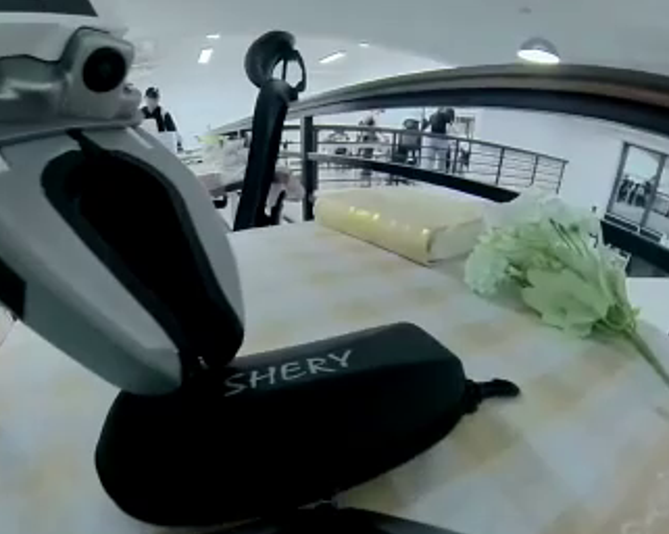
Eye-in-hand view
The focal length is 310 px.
Which has the lower depth value, the point at (x=124, y=280) or the point at (x=419, y=293)? Reply in plain English.
Answer:
The point at (x=124, y=280) is nearer the lens.
Quick check: how far is the point at (x=419, y=293) from the point at (x=124, y=280)? Reply in plain English.
Answer:
Roughly 24.2 centimetres in a straight line.
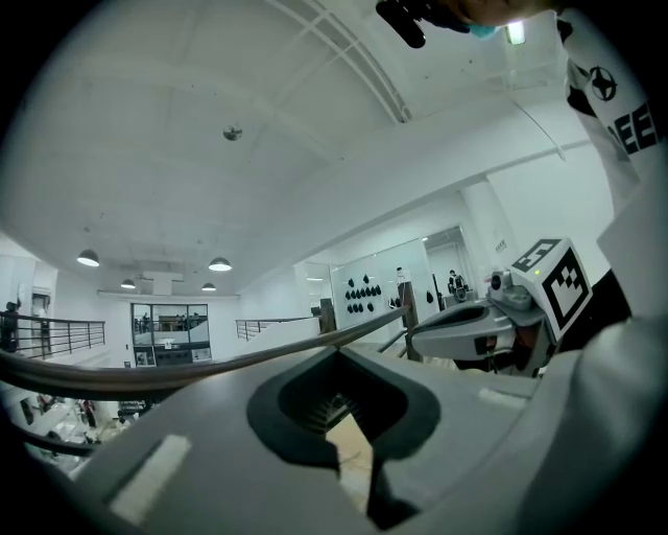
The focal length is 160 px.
Which has the lower depth value, the point at (x=291, y=140) or the point at (x=399, y=259)? Reply in plain English.
Answer:
The point at (x=291, y=140) is nearer the lens.
Quick check: how far is the point at (x=233, y=258) from the point at (x=372, y=130)? Reply in plain English.
Answer:
Roughly 477.7 centimetres in a straight line.
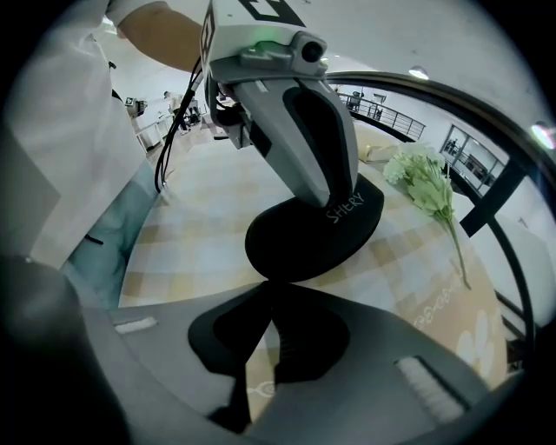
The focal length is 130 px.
Which has the lower depth value, the point at (x=241, y=262) or the point at (x=358, y=108)? Reply in plain English.
Answer:
The point at (x=241, y=262) is nearer the lens.
Quick check: how far is the point at (x=356, y=265) from the point at (x=215, y=231)? Reply in plain English.
Answer:
Roughly 15.8 centimetres in a straight line.
